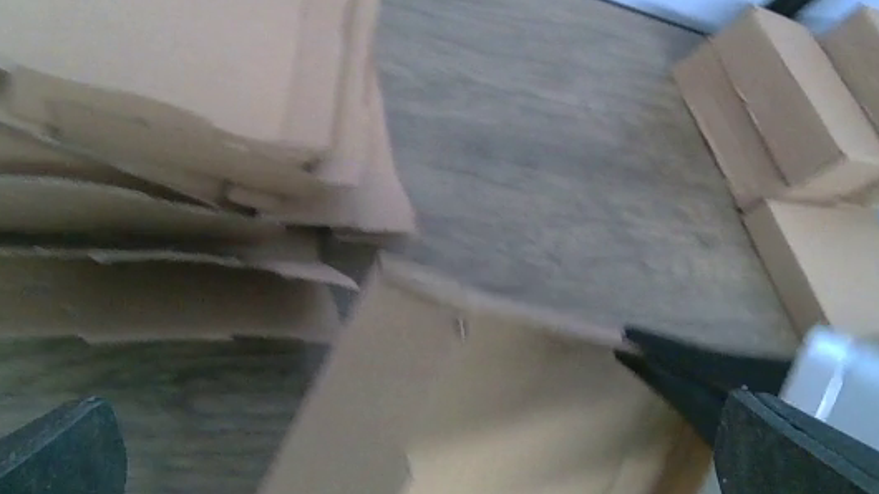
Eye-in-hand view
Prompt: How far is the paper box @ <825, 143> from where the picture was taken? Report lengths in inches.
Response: 22.3 in from the camera.

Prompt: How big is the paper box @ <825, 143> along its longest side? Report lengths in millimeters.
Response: 203 mm.

